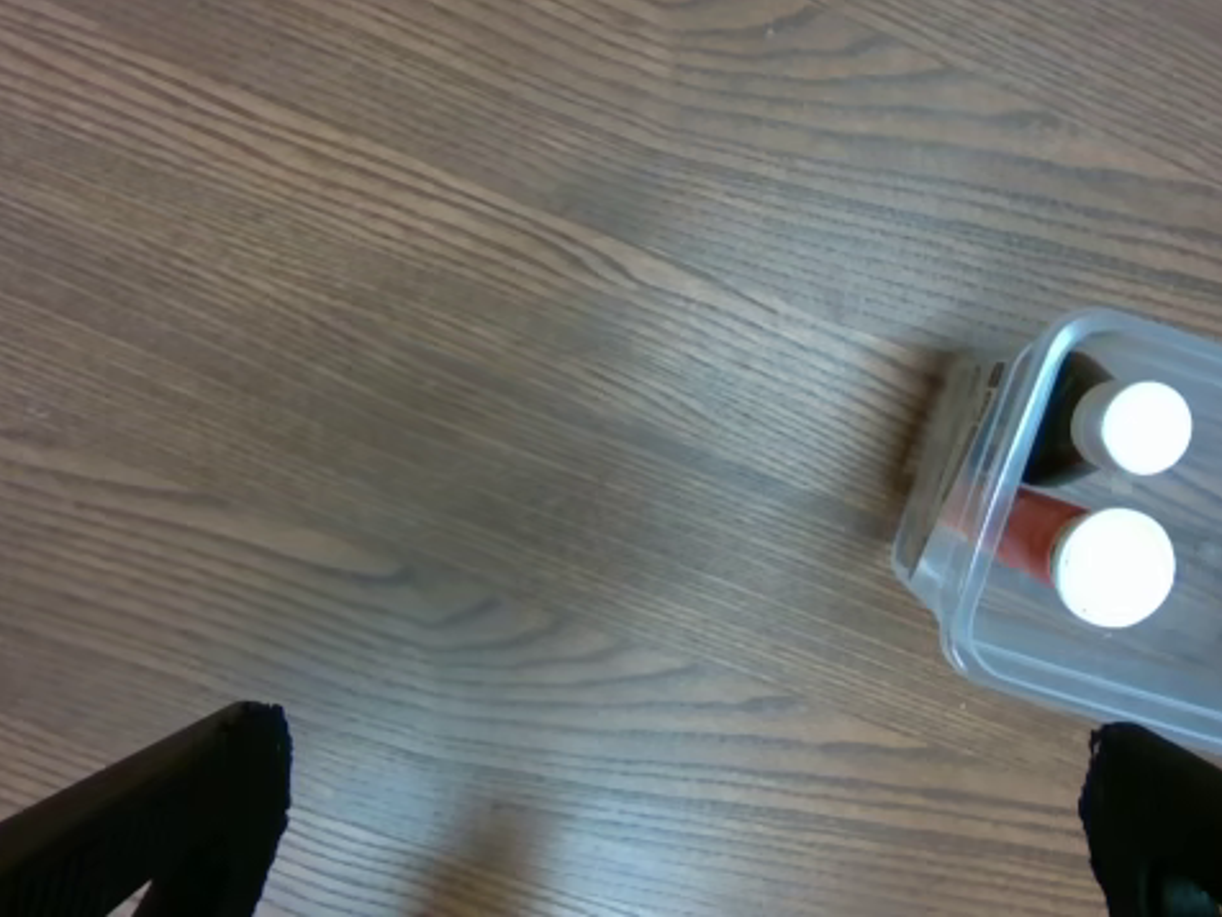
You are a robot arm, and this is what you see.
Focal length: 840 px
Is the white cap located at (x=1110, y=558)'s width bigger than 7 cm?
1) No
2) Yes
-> 1) No
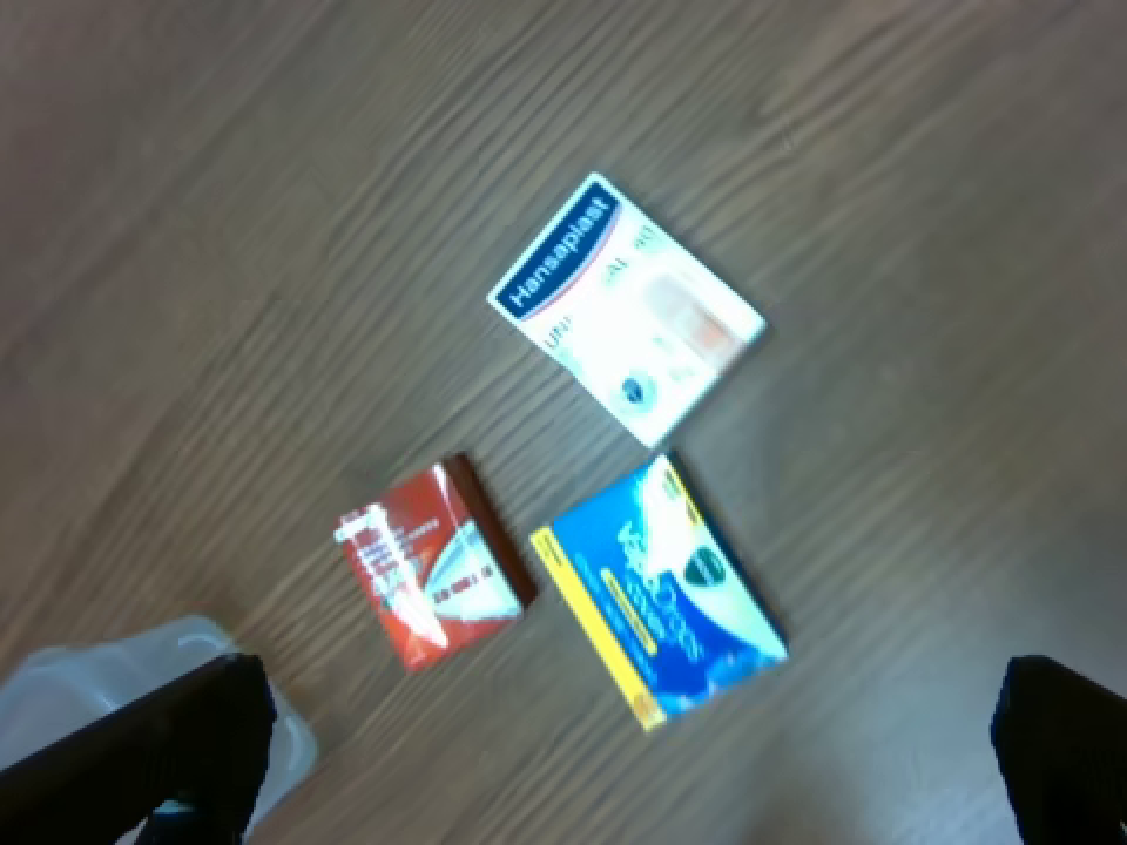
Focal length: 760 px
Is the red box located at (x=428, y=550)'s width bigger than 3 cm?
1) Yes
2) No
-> 1) Yes
